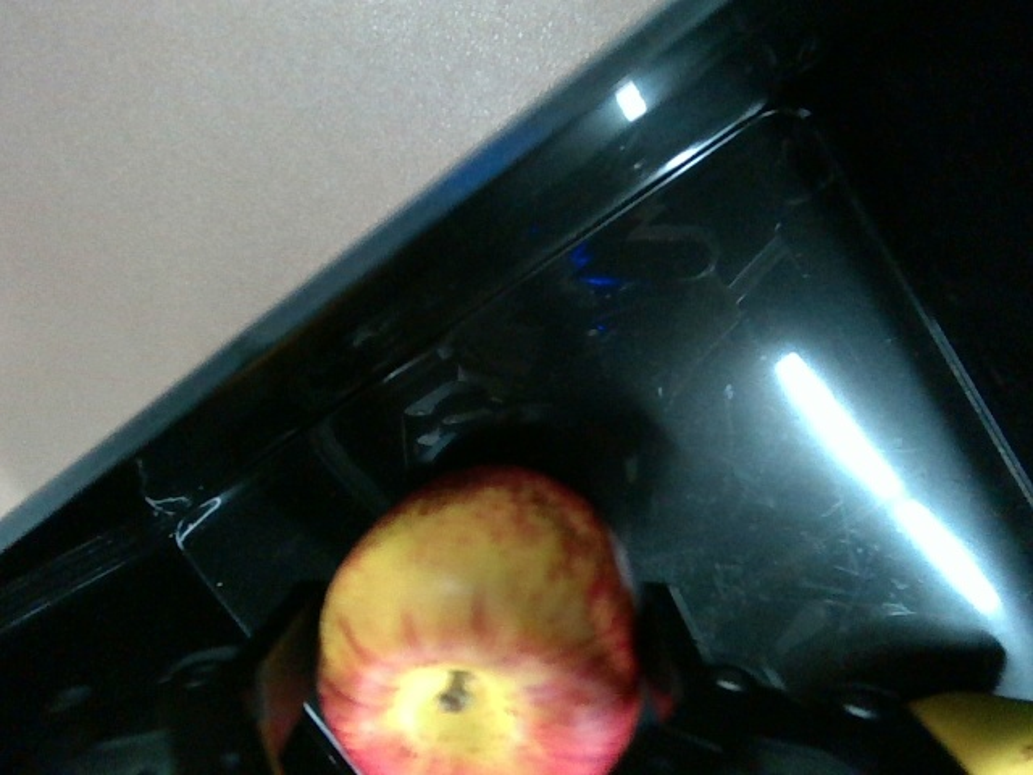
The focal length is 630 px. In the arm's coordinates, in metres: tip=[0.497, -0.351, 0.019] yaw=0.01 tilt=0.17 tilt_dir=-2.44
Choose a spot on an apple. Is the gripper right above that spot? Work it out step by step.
Apple: at (478, 617)
Spot straight below the gripper: (482, 631)
Offset right in the image ≈ 0.007 m
Offset up in the image ≈ 0.027 m
Image right, in the arm's axes = (cos(yaw), sin(yaw)) = (cos(0.01), sin(0.01)) = (1.000, 0.010)
Image up, in the arm's axes = (-sin(yaw), cos(yaw)) = (-0.010, 1.000)
Move = offset right × image right + offset up × image up = 0.007 × (1.000, 0.010) + 0.027 × (-0.010, 1.000) = (0.007, 0.027) m
New position = tip + move = (0.497, -0.351) + (0.007, 0.027) = (0.504, -0.324) m
Length of the move = √(0.007² + 0.027²) = 0.028 m
Lined up (within 0.02 m)? 0.028 ≥ 0.02, so no
